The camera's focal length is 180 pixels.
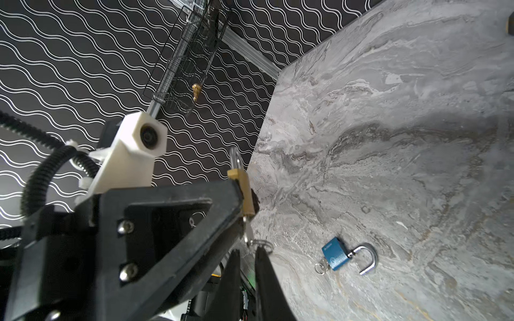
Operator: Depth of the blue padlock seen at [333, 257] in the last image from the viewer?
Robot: 29.7 cm
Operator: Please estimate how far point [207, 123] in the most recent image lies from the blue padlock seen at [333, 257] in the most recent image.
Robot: 58.8 cm
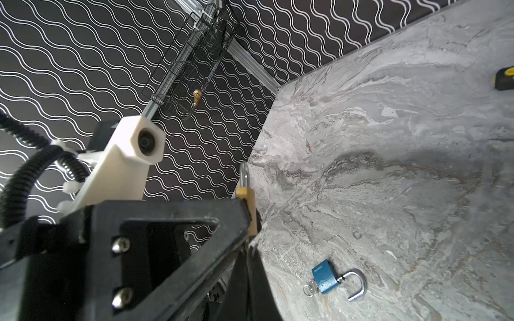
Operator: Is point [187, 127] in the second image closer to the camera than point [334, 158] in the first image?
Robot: No
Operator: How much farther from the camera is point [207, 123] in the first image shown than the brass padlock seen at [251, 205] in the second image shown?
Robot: 61.3 cm
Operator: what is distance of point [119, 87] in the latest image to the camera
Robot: 56.5 cm
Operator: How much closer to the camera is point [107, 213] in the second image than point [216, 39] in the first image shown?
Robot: 56.6 cm
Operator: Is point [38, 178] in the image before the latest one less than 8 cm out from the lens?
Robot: No
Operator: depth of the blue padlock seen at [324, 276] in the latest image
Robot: 30.1 cm
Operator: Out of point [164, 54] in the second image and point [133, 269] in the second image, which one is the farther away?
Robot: Point [164, 54] in the second image
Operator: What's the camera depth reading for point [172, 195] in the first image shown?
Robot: 10.0 cm
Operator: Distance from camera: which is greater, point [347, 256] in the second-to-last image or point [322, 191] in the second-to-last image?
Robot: Point [322, 191] in the second-to-last image
